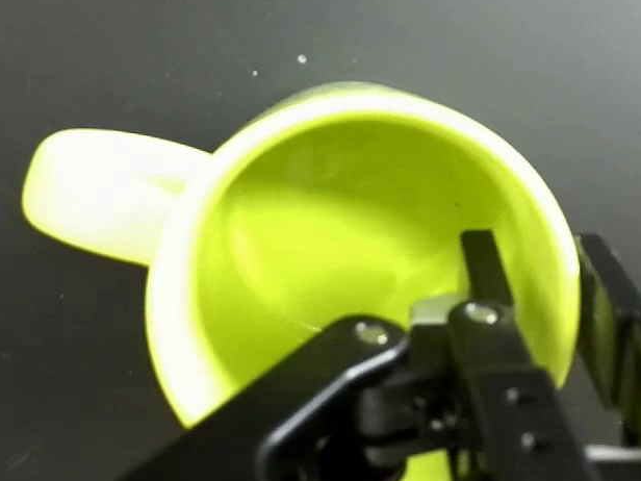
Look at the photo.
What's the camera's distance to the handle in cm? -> Around 17.2 centimetres
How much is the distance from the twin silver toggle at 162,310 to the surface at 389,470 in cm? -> I don't see a twin silver toggle.
